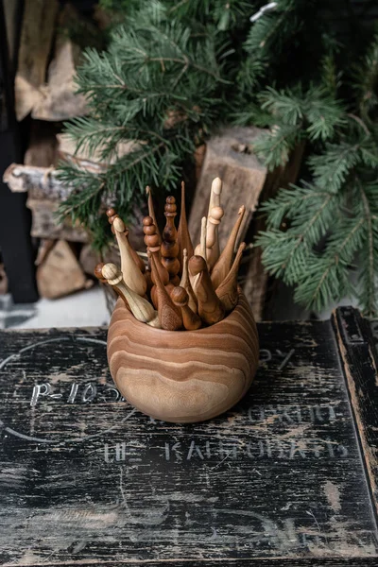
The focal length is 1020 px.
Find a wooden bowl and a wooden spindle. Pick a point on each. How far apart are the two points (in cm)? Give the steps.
Wooden bowl: at (183, 365), depth ≈ 95.7 cm
Wooden spindle: at (183, 231), depth ≈ 103.9 cm
Offset in the image plane ≈ 12.9 cm
Depth offset = 103.9 - 95.7 = 8.2 cm
Straight-line distance = √(offset in the image plane² + depth offset²) = √(12.9² + 8.2²) = 15.3 cm
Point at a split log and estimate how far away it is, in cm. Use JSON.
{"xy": [238, 193], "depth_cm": 127.7}
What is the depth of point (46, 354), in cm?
112.2
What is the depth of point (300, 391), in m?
1.06
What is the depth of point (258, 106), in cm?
132.1
